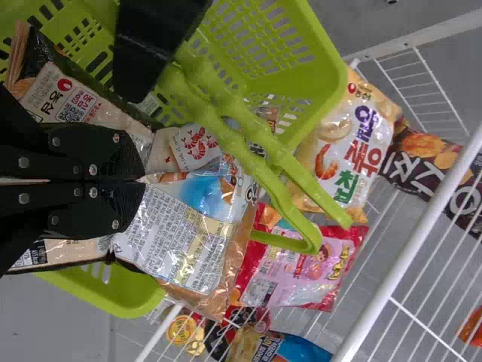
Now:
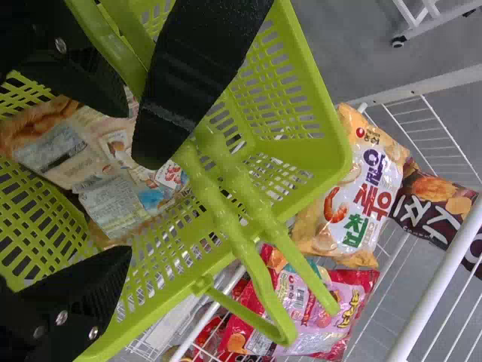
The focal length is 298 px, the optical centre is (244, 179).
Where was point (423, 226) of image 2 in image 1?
[412, 182]
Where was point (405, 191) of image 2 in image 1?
[395, 148]
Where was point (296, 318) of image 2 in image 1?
[289, 271]
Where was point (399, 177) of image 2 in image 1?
[390, 134]
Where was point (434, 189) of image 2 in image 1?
[423, 145]
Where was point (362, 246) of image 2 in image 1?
[352, 202]
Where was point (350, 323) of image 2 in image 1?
[340, 276]
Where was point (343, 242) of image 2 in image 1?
[334, 198]
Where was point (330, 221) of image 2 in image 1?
[322, 177]
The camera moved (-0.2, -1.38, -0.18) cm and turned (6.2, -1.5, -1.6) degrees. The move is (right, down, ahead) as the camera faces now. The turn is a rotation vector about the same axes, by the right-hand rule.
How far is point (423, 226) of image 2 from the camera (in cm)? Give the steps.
Match in image 1: (412, 182)
Lens distortion: small
Without the rotation = (412, 182) rotated by (-6.2, 1.5, 1.6) degrees = (423, 220)
Disparity in y = 220 − 226 = -6 px, too small to triangulate
Depth by eye ≈ 56.0 cm
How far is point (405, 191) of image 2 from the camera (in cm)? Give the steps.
Match in image 1: (395, 148)
Lens distortion: small
Without the rotation = (395, 148) rotated by (-6.2, 1.5, 1.6) degrees = (405, 185)
Disparity in y = 185 − 191 = -6 px, too small to triangulate
Depth by eye ≈ 61.0 cm
